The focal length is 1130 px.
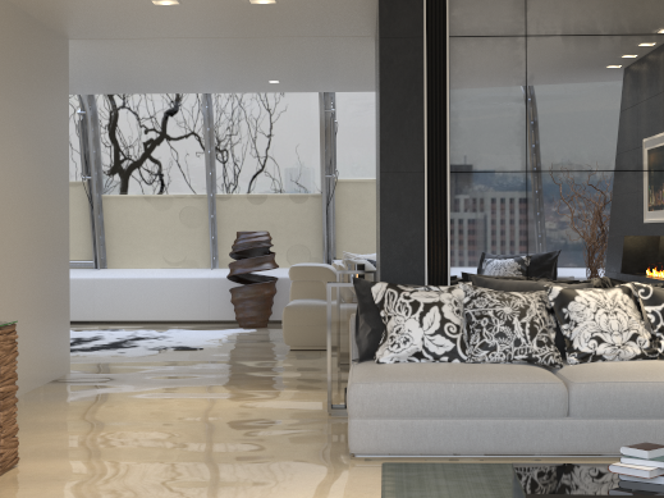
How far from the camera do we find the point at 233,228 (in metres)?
15.4

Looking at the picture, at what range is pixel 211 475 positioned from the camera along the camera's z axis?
5648 mm

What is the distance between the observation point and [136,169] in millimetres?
15221

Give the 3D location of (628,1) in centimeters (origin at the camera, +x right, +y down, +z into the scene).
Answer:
(191, -159, 729)

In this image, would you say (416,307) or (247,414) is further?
(247,414)

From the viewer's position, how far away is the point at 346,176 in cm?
1516

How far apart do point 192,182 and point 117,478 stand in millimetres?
9894

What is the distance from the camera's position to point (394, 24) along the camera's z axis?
24.1 ft

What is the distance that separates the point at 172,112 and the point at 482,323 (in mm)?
9211

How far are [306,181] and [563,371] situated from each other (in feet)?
30.0

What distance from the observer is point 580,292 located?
670 cm

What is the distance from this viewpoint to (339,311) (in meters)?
7.48

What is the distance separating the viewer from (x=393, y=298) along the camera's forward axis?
21.9 ft

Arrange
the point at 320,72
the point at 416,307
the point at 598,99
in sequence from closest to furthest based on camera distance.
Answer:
the point at 416,307 < the point at 598,99 < the point at 320,72

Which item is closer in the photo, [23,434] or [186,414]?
[23,434]

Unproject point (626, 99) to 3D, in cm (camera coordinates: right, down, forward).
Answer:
(190, -97, 731)

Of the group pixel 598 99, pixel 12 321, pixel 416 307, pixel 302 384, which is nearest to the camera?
pixel 12 321

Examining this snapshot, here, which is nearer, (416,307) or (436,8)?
(416,307)

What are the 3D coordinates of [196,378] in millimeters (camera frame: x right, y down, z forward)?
(-1128, 1074, 9451)

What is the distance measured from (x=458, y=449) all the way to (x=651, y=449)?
153 cm

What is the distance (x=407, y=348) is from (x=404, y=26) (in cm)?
219

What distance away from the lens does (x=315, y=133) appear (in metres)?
15.0

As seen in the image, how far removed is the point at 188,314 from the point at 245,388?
6.35 m
